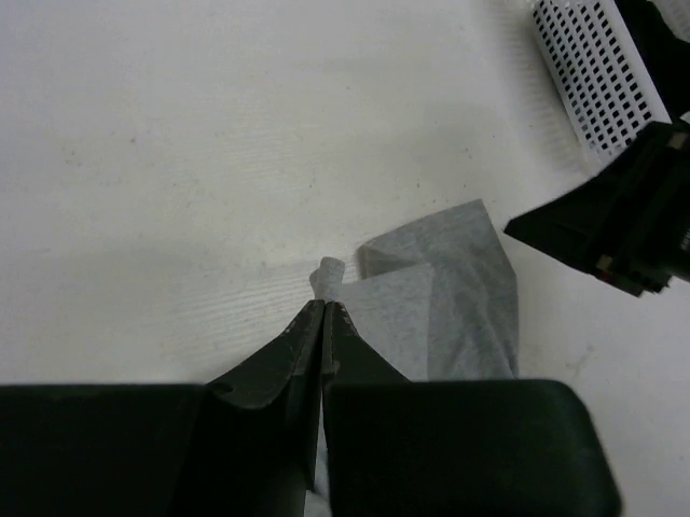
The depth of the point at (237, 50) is 36 cm.
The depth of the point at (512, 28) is 51 cm.
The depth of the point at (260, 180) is 33 cm.
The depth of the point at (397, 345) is 33 cm.
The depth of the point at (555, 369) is 38 cm.
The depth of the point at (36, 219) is 27 cm.
